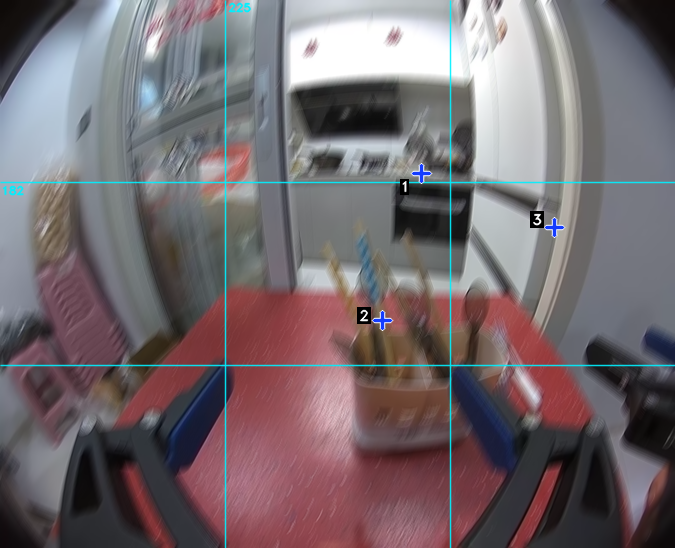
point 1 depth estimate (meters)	2.025
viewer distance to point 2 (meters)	0.257
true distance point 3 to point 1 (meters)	1.778
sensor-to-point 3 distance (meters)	0.469
